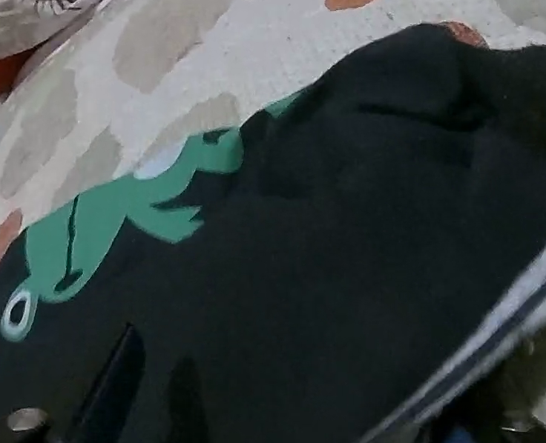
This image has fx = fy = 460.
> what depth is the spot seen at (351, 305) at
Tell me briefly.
Roughly 0.089 metres from the viewpoint.
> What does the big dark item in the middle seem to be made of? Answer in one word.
Fabric
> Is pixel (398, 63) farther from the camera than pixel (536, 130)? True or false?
True
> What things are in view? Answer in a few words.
Black cloth with green print, patterned light surface, blurry gripper parts
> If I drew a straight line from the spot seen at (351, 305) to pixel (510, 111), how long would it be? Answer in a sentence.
They're about 0.053 metres apart.
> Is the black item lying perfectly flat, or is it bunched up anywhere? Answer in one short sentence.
It is bunched up and creased near the upper right.
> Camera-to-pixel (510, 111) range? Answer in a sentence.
The camera is 0.086 metres from pixel (510, 111).
